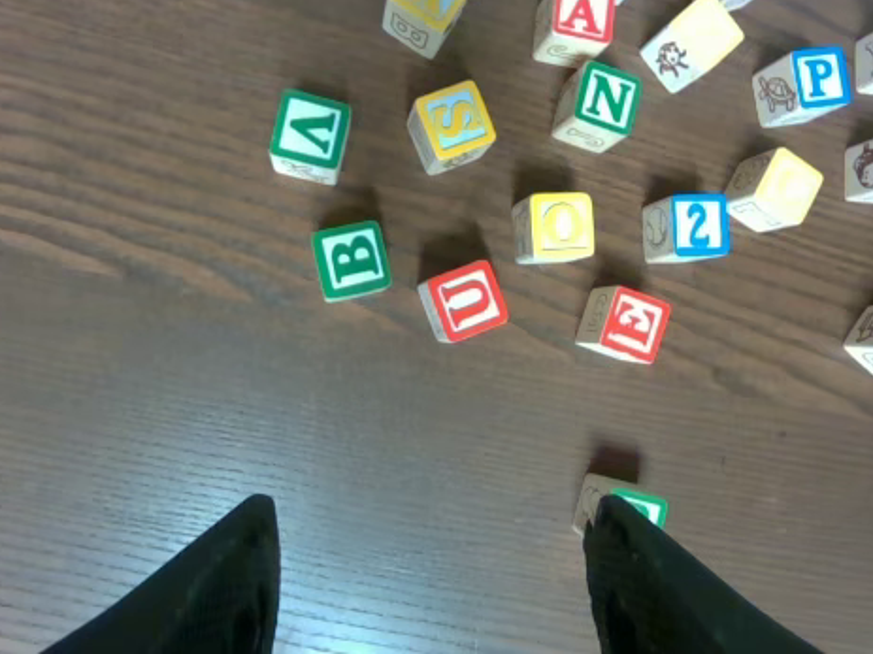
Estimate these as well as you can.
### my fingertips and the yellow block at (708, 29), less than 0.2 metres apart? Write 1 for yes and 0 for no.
0

